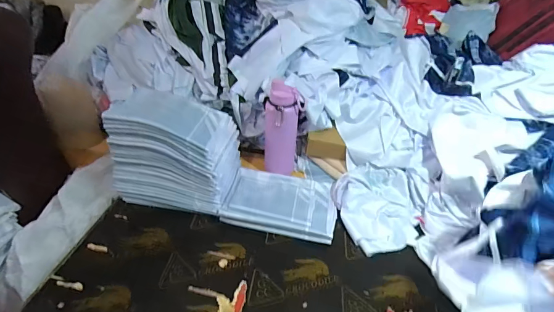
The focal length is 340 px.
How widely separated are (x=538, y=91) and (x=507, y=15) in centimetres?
33.2

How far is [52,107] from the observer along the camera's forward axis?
3.618 feet

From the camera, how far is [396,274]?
2.596 ft

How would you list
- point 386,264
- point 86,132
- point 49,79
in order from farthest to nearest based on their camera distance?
point 86,132 → point 49,79 → point 386,264

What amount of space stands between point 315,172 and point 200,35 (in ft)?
1.851

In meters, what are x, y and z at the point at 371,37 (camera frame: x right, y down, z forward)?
(0.291, -0.365, 1.057)

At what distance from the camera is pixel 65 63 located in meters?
1.077

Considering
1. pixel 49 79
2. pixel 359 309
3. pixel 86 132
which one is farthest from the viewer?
pixel 86 132

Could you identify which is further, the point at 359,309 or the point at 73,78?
the point at 73,78

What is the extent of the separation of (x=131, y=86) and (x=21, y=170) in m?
0.468

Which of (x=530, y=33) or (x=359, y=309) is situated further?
(x=530, y=33)

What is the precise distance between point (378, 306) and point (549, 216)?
0.367 m

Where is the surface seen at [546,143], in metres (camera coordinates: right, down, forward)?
(0.575, -0.026, 0.733)

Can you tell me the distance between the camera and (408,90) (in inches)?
39.00

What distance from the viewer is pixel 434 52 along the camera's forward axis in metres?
1.003

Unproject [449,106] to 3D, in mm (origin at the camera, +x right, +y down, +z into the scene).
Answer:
(455, -131, 909)

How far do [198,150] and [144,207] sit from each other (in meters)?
0.228

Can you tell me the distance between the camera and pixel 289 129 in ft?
3.117

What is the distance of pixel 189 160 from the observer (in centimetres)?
86.6

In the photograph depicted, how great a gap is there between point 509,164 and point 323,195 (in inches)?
17.72

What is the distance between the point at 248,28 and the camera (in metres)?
1.126

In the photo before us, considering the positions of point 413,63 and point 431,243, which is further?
point 413,63

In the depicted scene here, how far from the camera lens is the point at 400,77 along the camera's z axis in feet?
3.327
